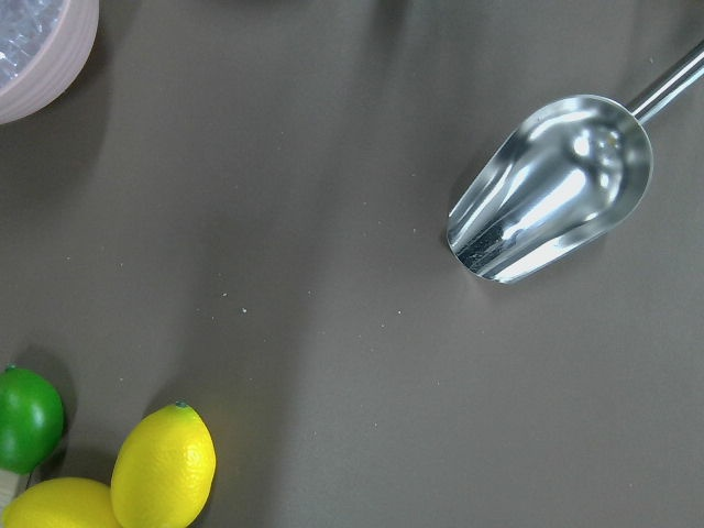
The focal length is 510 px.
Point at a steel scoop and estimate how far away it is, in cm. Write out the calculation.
Pixel: (565, 178)
Endpoints: (553, 102), (620, 221)
Size in the image = sqrt((620 - 553)**2 + (221 - 102)**2) = 137 px
Real size ~ 9.6 cm
Depth = focal length * real size / size in the image = 510 * 9.6 / 137 = 35.7 cm
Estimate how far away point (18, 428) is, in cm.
34.8
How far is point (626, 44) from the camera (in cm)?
39.0
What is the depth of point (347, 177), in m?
0.388
